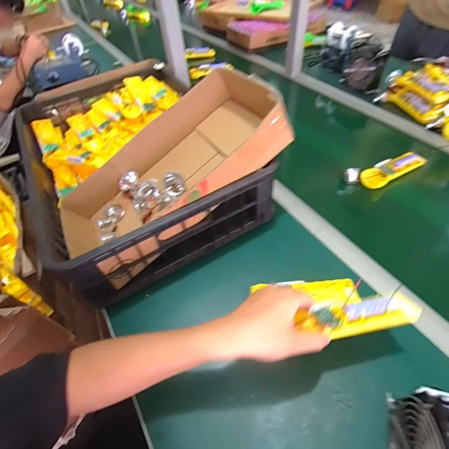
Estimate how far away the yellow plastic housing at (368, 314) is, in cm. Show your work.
Edge pixels: (299, 327), (419, 306)
Actual span ≈ 15.4 cm
Span in the image = √((419 − 299)² + (327 − 306)²) = 122 px
Focal length ≈ 270 px
Depth = focal length × actual span ÷ span in the image = 270 × 15.4 ÷ 122 = 34.1 cm
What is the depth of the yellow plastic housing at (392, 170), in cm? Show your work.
Edge pixels: (361, 184), (421, 156)
Actual span ≈ 15.2 cm
Span in the image = √((421 − 361)² + (184 − 156)²) = 66 px
Depth = focal length × actual span ÷ span in the image = 270 × 15.2 ÷ 66 = 62.2 cm
